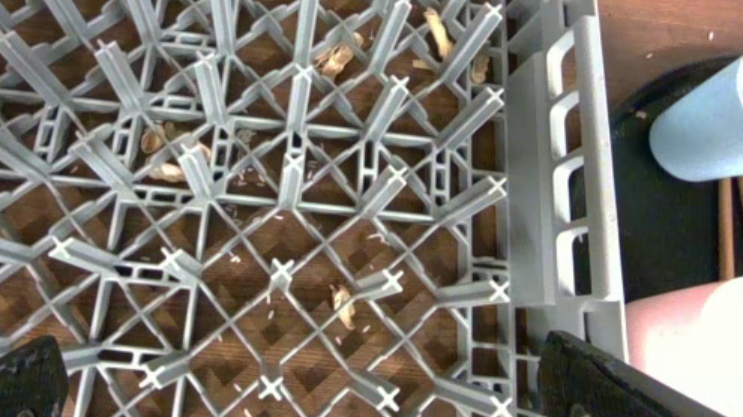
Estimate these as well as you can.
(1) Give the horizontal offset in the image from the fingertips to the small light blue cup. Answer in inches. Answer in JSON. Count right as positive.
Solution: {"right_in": 10.4}
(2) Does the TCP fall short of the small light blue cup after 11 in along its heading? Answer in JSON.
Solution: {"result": false}
